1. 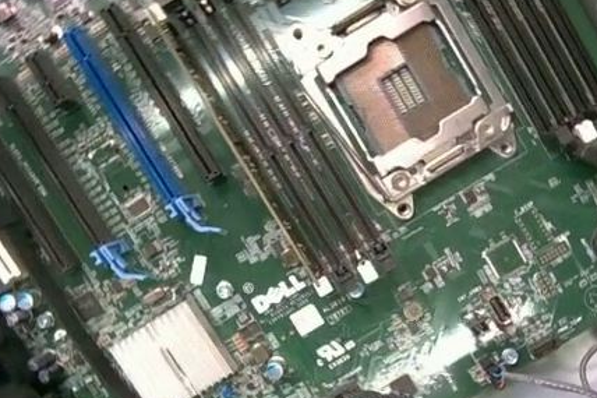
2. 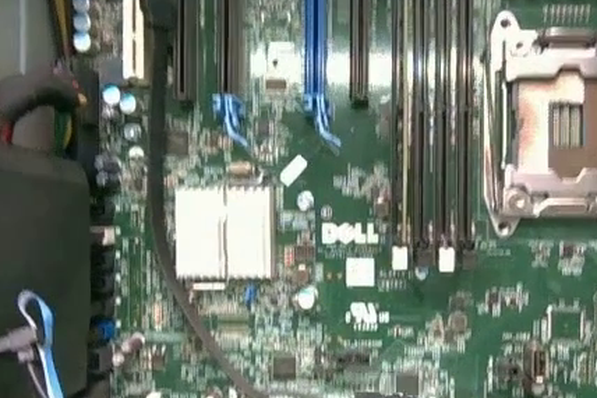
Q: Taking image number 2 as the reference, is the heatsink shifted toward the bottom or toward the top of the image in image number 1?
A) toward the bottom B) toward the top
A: A)
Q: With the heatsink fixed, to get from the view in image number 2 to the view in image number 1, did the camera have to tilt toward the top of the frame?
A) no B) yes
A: B)
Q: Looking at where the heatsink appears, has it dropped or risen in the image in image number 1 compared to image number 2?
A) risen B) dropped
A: B)
